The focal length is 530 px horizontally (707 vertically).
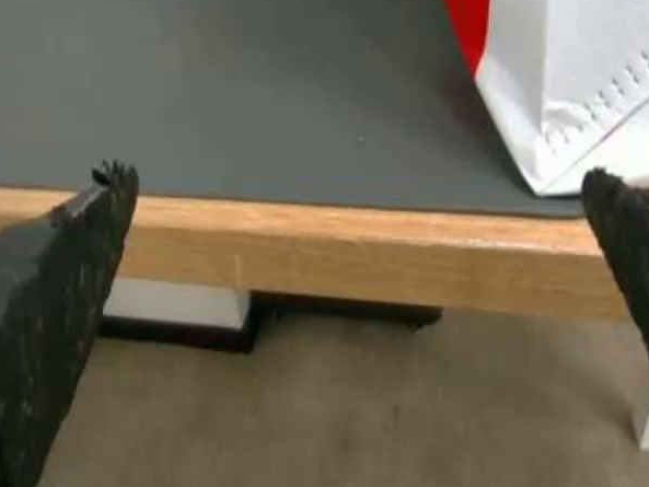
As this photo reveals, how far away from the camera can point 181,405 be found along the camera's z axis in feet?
3.92

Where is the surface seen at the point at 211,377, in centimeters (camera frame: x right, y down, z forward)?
(-25.9, 22.7, 123.3)

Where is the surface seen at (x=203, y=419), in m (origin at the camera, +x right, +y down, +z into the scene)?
(-0.264, 0.284, 1.169)

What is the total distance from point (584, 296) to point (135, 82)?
0.26 meters

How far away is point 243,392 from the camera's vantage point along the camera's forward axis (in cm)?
119.8

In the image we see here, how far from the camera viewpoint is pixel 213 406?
1.19m

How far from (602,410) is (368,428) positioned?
0.47 metres

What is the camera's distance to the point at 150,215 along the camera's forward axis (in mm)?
242

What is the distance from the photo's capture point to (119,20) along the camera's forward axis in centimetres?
39.7

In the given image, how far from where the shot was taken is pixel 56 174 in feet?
0.86

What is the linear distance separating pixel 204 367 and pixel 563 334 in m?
0.82

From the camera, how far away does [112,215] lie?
4.38 inches

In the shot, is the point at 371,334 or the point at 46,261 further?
the point at 371,334

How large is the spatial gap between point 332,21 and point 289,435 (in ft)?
2.85

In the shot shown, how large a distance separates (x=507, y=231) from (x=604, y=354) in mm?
1133

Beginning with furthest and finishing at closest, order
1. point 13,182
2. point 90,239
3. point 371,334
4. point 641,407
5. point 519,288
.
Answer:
point 371,334, point 641,407, point 13,182, point 519,288, point 90,239

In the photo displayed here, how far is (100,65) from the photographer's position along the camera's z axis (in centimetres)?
34.6

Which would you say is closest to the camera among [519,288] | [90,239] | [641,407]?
[90,239]

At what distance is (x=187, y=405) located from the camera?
1.19 meters

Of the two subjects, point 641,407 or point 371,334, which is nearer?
point 641,407

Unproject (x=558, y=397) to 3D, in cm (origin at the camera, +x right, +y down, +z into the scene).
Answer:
(48.1, 23.7, 112.7)

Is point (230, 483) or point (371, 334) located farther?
point (371, 334)

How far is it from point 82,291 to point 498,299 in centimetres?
17.3
